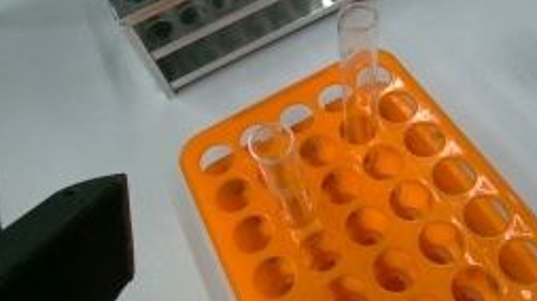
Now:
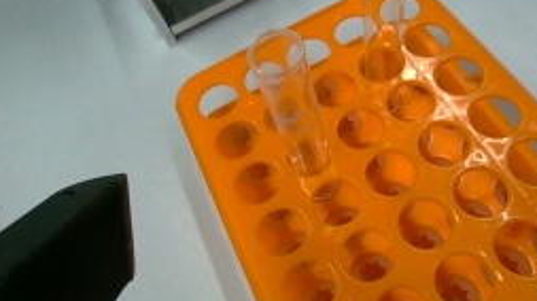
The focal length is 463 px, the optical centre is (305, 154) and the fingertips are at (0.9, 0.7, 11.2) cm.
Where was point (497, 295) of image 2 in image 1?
out of view
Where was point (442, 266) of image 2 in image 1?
out of view
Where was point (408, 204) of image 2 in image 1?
[381, 252]
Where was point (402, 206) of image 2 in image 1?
[375, 255]
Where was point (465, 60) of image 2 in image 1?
[430, 125]
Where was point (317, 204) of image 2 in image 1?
[304, 251]
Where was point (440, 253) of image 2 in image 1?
[407, 295]
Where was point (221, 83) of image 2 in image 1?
[219, 143]
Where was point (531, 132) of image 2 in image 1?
[484, 191]
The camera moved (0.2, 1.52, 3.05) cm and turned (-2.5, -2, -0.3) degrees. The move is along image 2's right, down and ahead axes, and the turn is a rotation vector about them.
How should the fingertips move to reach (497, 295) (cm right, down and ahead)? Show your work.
Match in image 1: out of view, so can't triangulate
Depth ≈ 14.3 cm
Right of the camera = (x - centre x) * depth / focal length = (497 - 305) * 14.3 / 463 = 5.9 cm
Down from the camera = (y - centre y) * depth / focal length = (295 - 154) * 14.3 / 463 = 4.4 cm
Offset = (right, down, depth) - fingertips = (5.9, 4.4, 14.3) - (0.9, 0.7, 11.2) = (5.0, 3.7, 3.1) cm
If I closed now, would that point be between the fingertips? no
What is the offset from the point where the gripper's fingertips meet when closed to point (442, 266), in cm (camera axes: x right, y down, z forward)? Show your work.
Match in image 1: out of view, so can't triangulate
Depth ≈ 15.1 cm
Right of the camera = (x - centre x) * depth / focal length = (442 - 305) * 15.1 / 463 = 4.5 cm
Down from the camera = (y - centre y) * depth / focal length = (266 - 154) * 15.1 / 463 = 3.7 cm
Offset = (right, down, depth) - fingertips = (4.5, 3.7, 15.1) - (0.9, 0.7, 11.2) = (3.6, 3.0, 3.9) cm
If I closed now, would that point be between the fingertips? no
